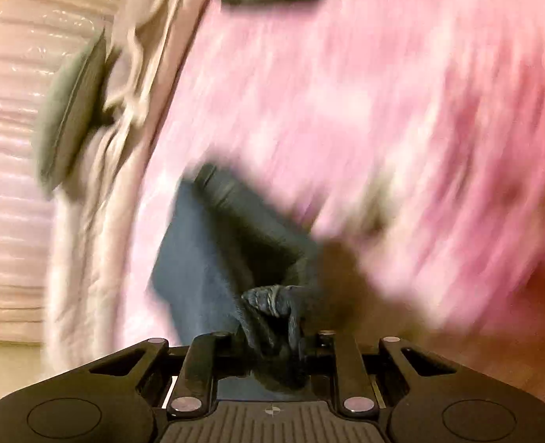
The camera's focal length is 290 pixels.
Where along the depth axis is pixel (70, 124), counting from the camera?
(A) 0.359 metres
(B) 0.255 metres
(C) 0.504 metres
C

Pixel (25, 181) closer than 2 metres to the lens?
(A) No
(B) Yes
B

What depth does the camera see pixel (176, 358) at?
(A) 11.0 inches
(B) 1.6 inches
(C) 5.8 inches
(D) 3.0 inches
D

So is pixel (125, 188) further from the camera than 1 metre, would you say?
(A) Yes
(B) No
B

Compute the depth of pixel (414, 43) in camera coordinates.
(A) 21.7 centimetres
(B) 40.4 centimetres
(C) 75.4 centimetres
A

